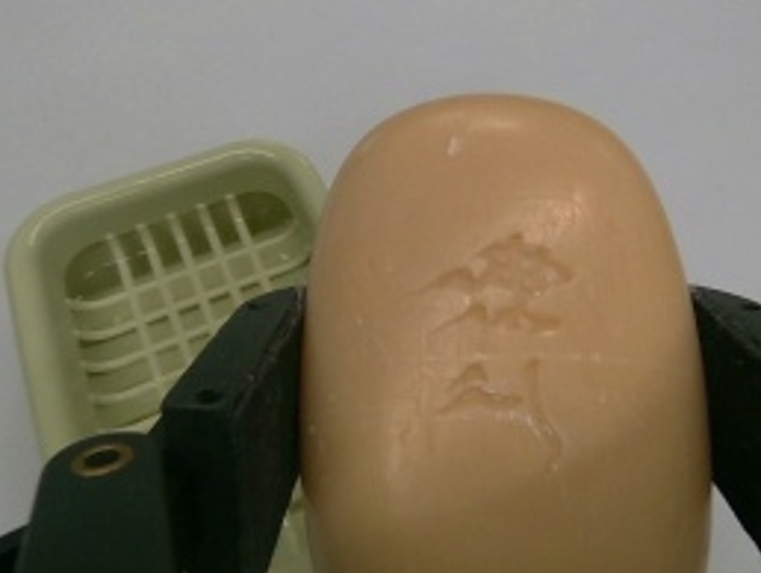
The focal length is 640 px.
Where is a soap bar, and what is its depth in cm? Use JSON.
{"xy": [508, 438], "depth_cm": 7.2}
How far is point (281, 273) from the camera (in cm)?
18.6
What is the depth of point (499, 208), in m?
0.082
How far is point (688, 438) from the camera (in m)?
0.079
